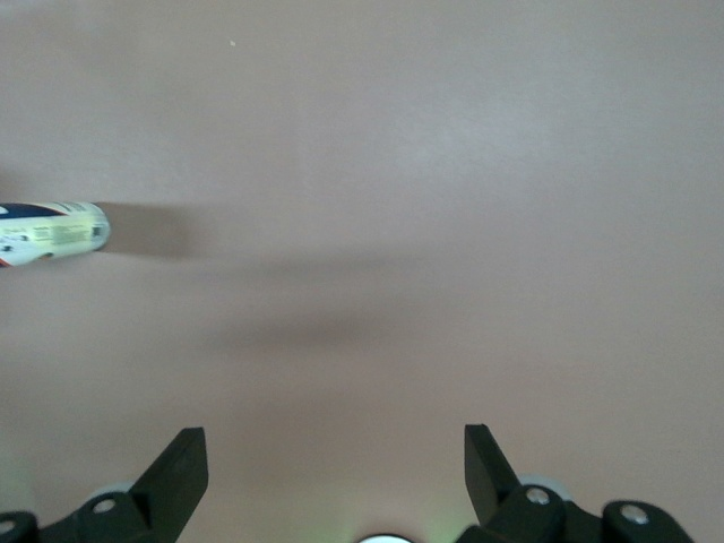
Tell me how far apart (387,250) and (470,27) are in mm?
304

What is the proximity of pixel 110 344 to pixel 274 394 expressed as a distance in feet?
0.895

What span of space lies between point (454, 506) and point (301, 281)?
0.428 meters

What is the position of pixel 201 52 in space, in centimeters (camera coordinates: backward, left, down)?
(-58.7, 22.0, -29.9)

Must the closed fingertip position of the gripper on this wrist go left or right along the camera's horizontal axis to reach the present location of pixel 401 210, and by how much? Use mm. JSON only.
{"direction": "right", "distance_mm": 61}

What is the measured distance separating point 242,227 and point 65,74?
0.328 metres

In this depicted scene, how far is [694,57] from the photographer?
20.98 inches

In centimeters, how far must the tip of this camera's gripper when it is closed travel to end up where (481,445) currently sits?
5.7

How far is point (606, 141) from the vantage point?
56.1 cm

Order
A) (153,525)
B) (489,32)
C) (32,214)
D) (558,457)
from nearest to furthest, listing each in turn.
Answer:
(153,525) → (32,214) → (489,32) → (558,457)

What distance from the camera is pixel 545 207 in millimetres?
584

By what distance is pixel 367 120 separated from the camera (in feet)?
1.917

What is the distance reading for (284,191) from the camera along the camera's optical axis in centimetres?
61.4

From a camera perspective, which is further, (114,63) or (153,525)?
(114,63)

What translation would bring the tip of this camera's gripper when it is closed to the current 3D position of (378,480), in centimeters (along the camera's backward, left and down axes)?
(-52.5, -3.2, 26.8)

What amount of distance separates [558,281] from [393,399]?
0.962ft

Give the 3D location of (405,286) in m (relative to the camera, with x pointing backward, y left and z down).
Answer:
(-0.624, -0.058, 0.019)

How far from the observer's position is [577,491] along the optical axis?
0.661 meters

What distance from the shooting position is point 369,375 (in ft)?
2.150

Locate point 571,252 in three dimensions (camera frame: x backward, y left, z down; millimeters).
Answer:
(-593, -282, -28)

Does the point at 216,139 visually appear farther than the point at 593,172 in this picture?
Yes

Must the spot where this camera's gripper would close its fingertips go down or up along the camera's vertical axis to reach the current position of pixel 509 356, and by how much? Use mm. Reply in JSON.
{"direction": "down", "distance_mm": 61}

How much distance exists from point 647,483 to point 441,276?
44.3 cm

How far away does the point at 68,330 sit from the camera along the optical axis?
2.259 feet

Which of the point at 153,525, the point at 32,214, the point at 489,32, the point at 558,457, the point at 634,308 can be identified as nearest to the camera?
the point at 153,525

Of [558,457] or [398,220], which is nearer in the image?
[398,220]

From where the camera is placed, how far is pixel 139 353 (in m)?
0.685
